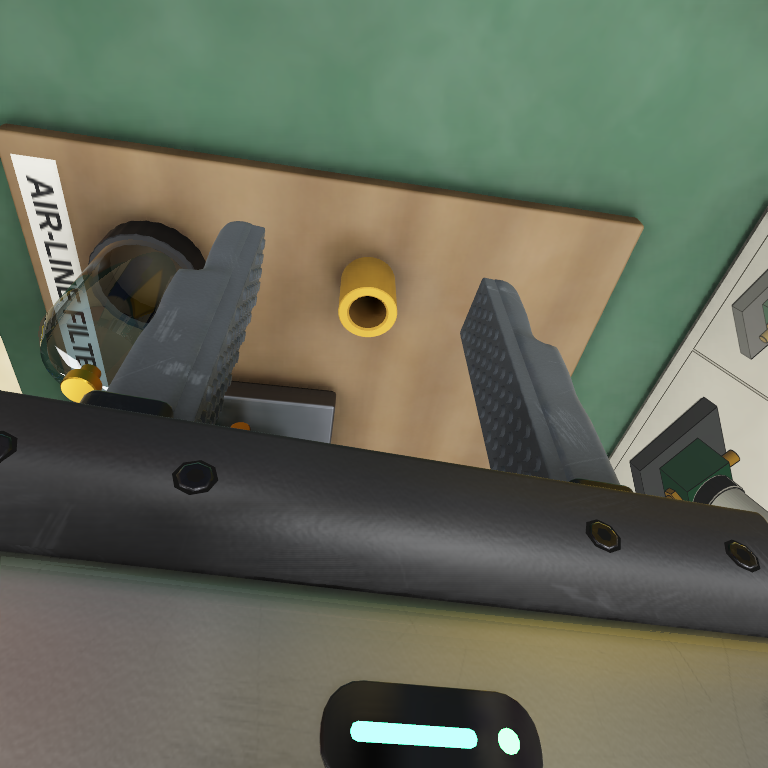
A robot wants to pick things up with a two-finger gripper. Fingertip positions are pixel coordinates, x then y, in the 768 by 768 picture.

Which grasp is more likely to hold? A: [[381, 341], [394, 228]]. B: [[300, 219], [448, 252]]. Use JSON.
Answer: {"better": "A", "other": "slips"}

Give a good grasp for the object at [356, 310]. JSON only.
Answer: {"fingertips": [[319, 287], [415, 289]]}

